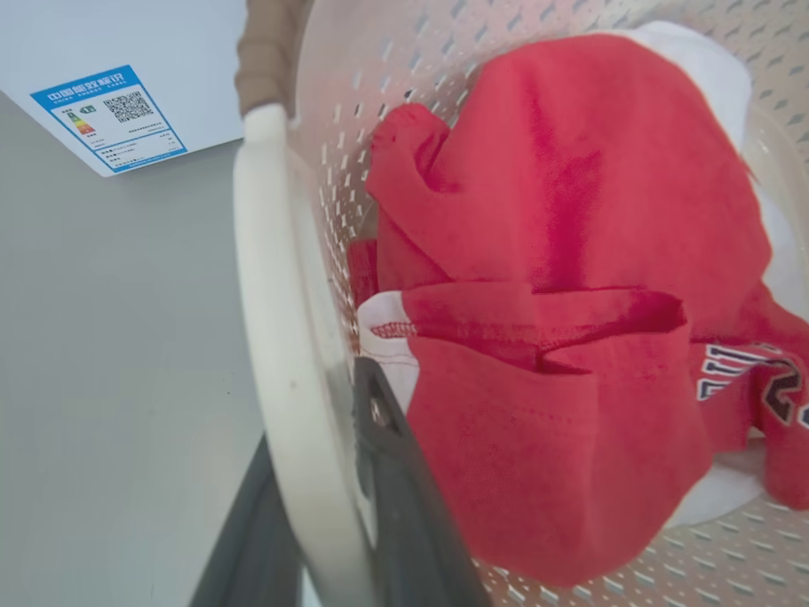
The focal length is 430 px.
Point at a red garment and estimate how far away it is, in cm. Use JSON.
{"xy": [573, 259], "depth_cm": 15.1}
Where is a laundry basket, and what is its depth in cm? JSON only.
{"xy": [774, 571], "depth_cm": 14.9}
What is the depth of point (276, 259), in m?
0.068
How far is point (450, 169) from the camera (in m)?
0.142
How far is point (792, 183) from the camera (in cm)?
19.8
